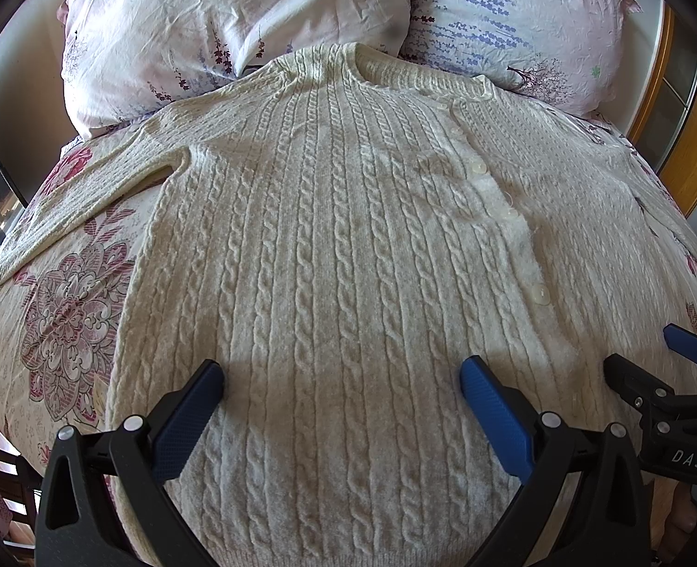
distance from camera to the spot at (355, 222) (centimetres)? Somewhere near 14.4 cm.
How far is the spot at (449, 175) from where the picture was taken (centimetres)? The depth is 17.6 cm.
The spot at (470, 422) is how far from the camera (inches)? Maybe 3.7 in.
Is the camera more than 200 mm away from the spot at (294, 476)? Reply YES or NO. NO
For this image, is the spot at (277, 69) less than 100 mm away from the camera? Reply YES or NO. NO
